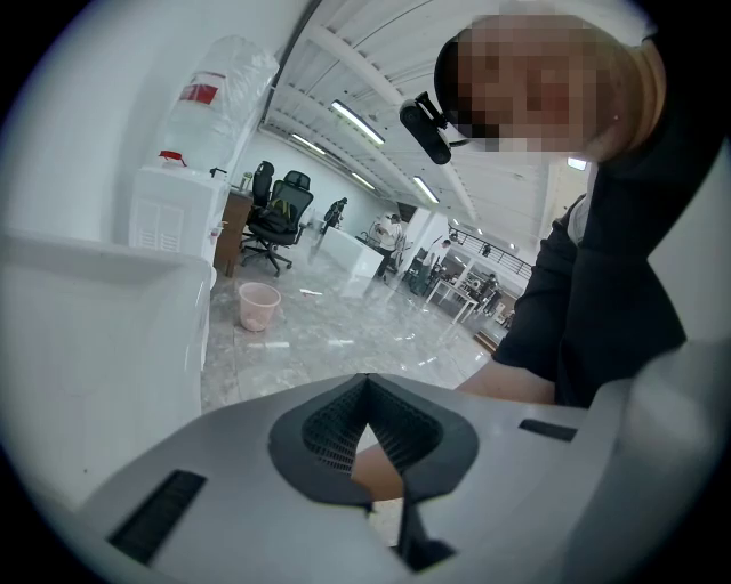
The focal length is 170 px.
Answer this for the image: the spot at 441,324 closer to the camera than the spot at 276,321? Yes or no?
Answer:
no
How much distance separates the camera from the pink bin located at 258,306? Report lengths in metres. Number only.
Answer:
0.93
Which sits in front relative to the camera, the spot at 451,245 or the spot at 436,184?
Answer:
spot at 436,184
Estimate the true distance between the spot at 441,324 and the pink bin located at 258,306. Report lengths in metres. Number only.
Answer:
3.50
For my depth test, please say which of the spot at 315,272 and the spot at 450,232 is the farther object.
Answer:
spot at 450,232
distance from camera to the spot at 508,260? Report lengths in metres. Number only.
Answer:
4.32
Could you work out the distance between the spot at 451,245 and the spot at 436,184? Report lengths in metres. Number only.
Answer:
2.14
